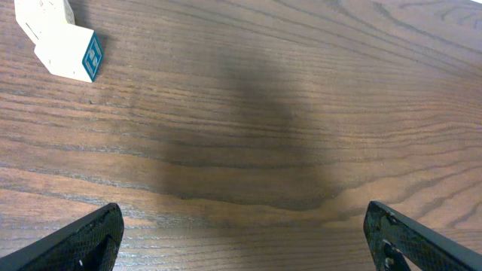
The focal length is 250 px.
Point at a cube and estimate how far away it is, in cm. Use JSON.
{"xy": [69, 53], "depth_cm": 17.2}
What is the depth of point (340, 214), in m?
0.223
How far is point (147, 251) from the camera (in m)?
0.173
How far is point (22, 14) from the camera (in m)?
0.172
